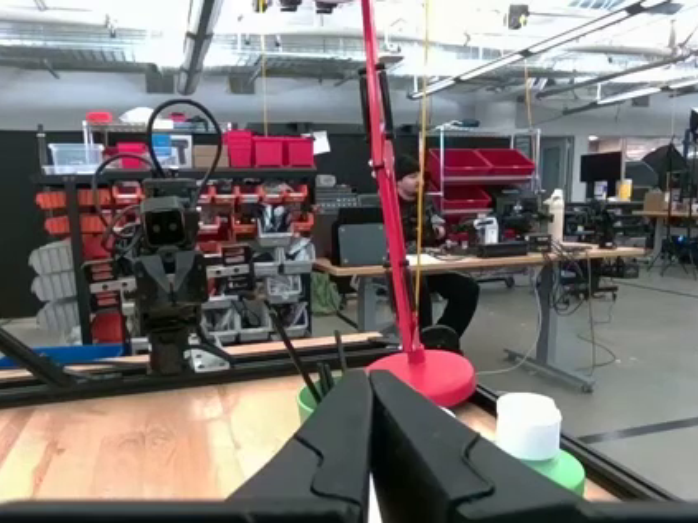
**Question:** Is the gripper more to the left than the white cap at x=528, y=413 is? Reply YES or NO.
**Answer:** YES

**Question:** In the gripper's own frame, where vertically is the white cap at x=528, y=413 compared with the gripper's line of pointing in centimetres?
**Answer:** 7.3 down

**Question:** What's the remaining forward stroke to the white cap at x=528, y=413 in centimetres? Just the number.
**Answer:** 10.5

